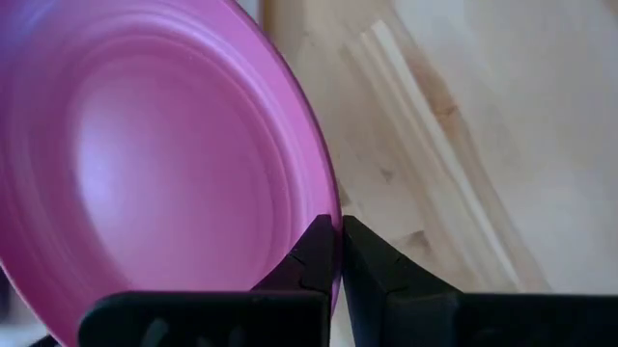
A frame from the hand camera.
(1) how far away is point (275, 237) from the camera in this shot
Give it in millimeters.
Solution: 124
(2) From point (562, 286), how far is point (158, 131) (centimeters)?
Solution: 25
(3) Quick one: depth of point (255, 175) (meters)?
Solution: 0.12
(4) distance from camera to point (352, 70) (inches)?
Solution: 10
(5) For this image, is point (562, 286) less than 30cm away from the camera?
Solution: yes
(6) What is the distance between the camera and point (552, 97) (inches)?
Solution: 7
